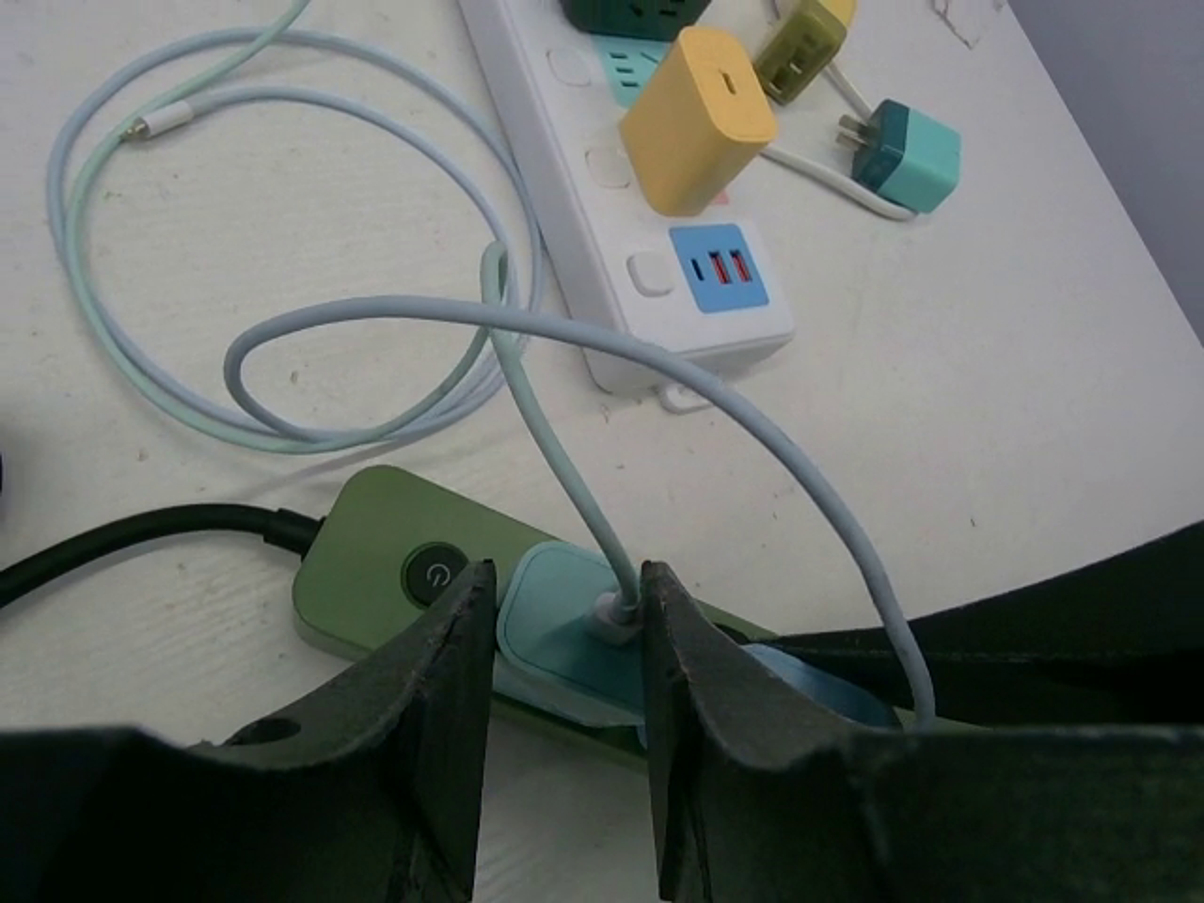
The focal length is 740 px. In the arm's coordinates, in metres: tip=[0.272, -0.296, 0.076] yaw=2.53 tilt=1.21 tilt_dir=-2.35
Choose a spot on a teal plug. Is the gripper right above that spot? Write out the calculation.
Teal plug: pixel (548, 602)
Going straight down, the gripper lands at: (573, 578)
Gap right in the image ≈ -0.006 m
Gap up in the image ≈ -0.005 m
Image right, in the arm's axes = (cos(yaw), sin(yaw)) = (cos(2.53), sin(2.53)) = (-0.819, 0.574)
Image up, in the arm's axes = (-sin(yaw), cos(yaw)) = (-0.574, -0.819)
Move = gap right × image right + gap up × image up = -0.006 × (-0.819, 0.574) + (-0.005) × (-0.574, -0.819) = (0.008, 0.001) m
Target = tip + move = (0.272, -0.296) + (0.008, 0.001) = (0.280, -0.295) m
Length of the move = √(0.008² + 0.001²) = 0.008 m
Lined up (within 0.02 m)? 0.008 < 0.02, so yes
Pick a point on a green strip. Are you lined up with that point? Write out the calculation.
Green strip: pixel (386, 554)
Going straight down, the gripper lands at: (573, 578)
Gap right in the image ≈ -0.031 m
Gap up in the image ≈ 0.010 m
Image right, in the arm's axes = (cos(yaw), sin(yaw)) = (cos(2.53), sin(2.53)) = (-0.819, 0.574)
Image up, in the arm's axes = (-sin(yaw), cos(yaw)) = (-0.574, -0.819)
Move = gap right × image right + gap up × image up = -0.031 × (-0.819, 0.574) + 0.010 × (-0.574, -0.819) = (0.020, -0.026) m
Target = tip + move = (0.272, -0.296) + (0.020, -0.026) = (0.292, -0.322) m
Length of the move = √(0.020² + (-0.026)²) = 0.033 m
Lined up (within 0.02 m)? 0.033 ≥ 0.02, so no
